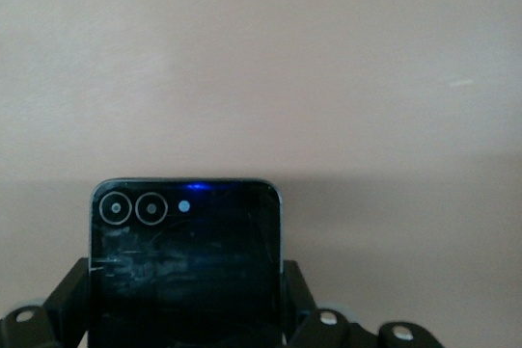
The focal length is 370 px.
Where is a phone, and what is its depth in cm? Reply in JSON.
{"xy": [186, 262], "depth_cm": 14.6}
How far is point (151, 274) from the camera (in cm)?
14.5
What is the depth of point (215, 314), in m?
0.144
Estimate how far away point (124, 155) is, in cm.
23.6
